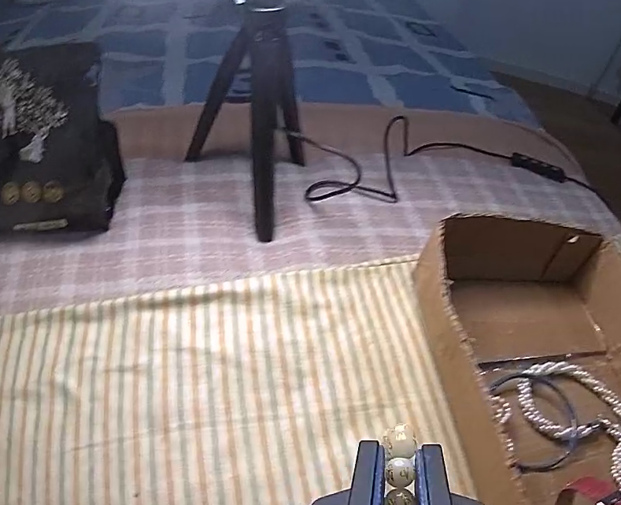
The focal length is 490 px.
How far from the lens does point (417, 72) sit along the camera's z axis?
73.6 centimetres

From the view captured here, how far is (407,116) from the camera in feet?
1.862

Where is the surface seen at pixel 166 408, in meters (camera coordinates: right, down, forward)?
(-0.087, 0.087, 0.265)

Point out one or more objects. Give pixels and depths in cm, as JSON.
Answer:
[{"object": "striped cloth", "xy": [78, 451], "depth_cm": 23.8}, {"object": "open cardboard box", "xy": [619, 313], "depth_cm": 32.9}, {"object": "black tripod", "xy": [264, 95], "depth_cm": 34.6}]

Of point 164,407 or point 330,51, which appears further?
point 330,51

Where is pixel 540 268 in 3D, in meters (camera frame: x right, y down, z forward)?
(0.188, 0.009, 0.370)

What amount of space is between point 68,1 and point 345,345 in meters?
0.977

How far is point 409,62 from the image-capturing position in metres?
0.767

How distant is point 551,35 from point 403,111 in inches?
62.04

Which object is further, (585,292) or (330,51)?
(330,51)

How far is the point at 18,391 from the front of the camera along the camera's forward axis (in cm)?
25.6

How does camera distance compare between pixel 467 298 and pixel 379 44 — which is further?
pixel 379 44

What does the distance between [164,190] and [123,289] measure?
4.51 inches

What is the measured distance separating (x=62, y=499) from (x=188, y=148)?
12.55 inches

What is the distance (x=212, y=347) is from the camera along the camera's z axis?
11.76 inches

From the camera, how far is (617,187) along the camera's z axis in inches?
51.58

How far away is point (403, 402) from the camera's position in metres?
0.289

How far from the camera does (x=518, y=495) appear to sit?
19.2 centimetres
